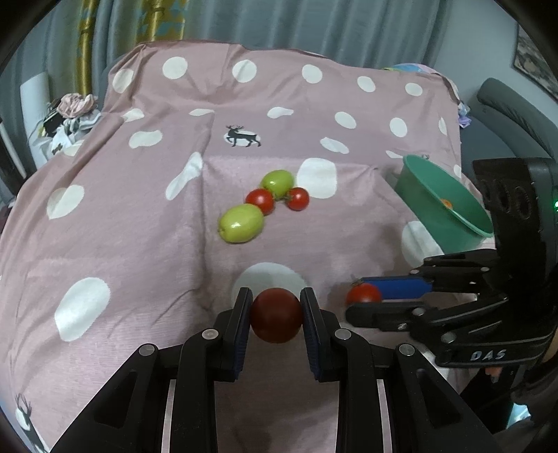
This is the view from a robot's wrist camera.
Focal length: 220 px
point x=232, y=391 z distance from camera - 0.116 m.
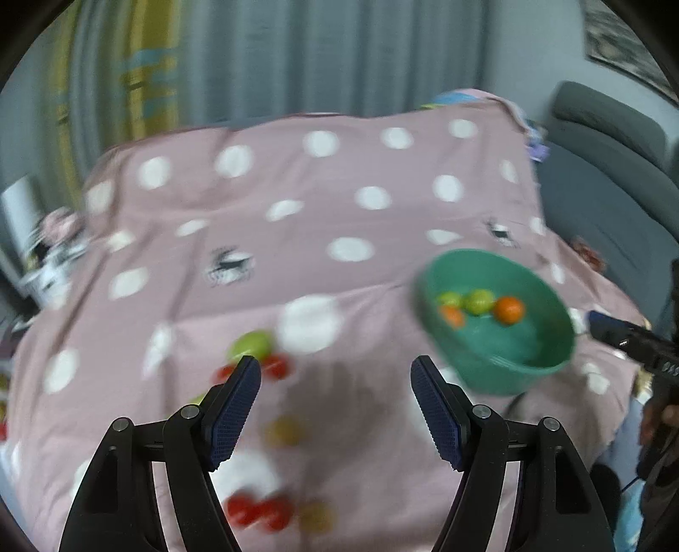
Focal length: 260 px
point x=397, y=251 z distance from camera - 0.444 m.
